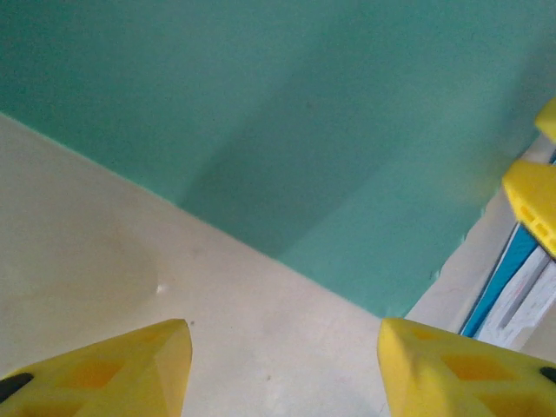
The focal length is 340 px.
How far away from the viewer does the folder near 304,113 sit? 10.0 cm
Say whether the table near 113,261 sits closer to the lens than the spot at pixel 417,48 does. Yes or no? yes
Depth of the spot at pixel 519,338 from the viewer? 49.1 cm
